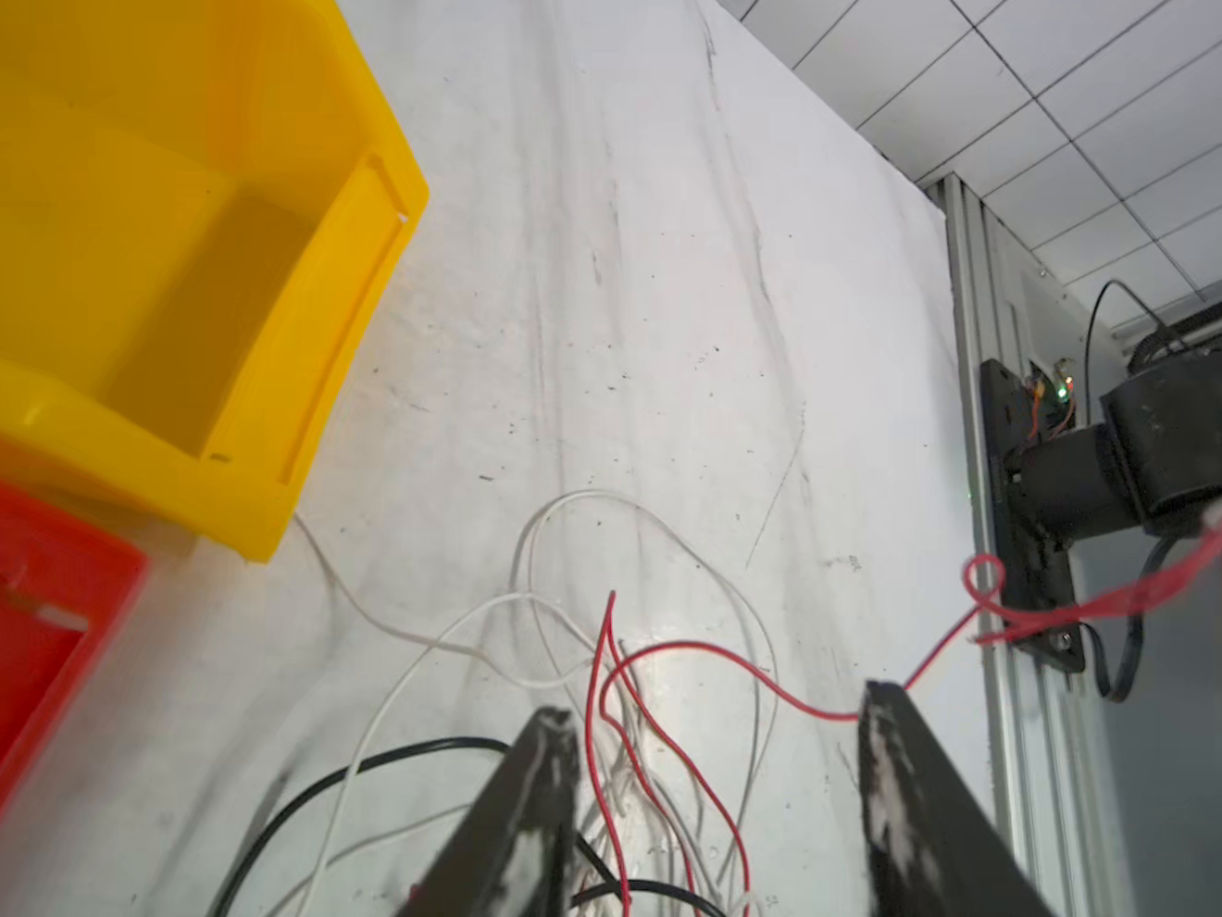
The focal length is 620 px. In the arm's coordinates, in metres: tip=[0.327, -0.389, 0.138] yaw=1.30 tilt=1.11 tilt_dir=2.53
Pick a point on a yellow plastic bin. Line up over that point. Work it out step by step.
Yellow plastic bin: at (98, 195)
Spot straight below the gripper: (456, 745)
Offset right in the picture ~ -0.124 m
Offset up in the picture ~ 0.123 m
Picture right, in the arm's axes = (cos(yaw), sin(yaw)) = (cos(1.30), sin(1.30)) = (0.267, 0.964)
Picture up, in the arm's axes = (-sin(yaw), cos(yaw)) = (-0.964, 0.267)
Move = offset right * picture right + offset up * picture up = -0.124 * (0.267, 0.964) + 0.123 * (-0.964, 0.267) = (-0.152, -0.087) m
Target = tip + move = (0.327, -0.389) + (-0.152, -0.087) = (0.175, -0.476) m
Distance to move = sqrt((-0.152)**2 + (-0.087)**2) = 0.175 m
Already lined up (within 0.02 m)? 0.175 >= 0.02, so no
